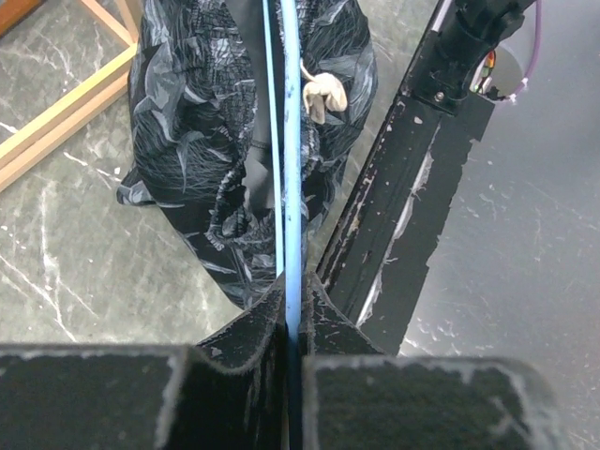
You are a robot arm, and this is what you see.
nearer of the point at (163, 117) and the point at (477, 273)	The point at (163, 117).
the point at (389, 311) distance from viewpoint	45.8 cm.
nearer item, the point at (141, 399) vs the point at (57, 146)	The point at (141, 399).
the point at (196, 63) distance from viewpoint	30.5 cm.
the point at (231, 73) z-depth	29.7 cm.
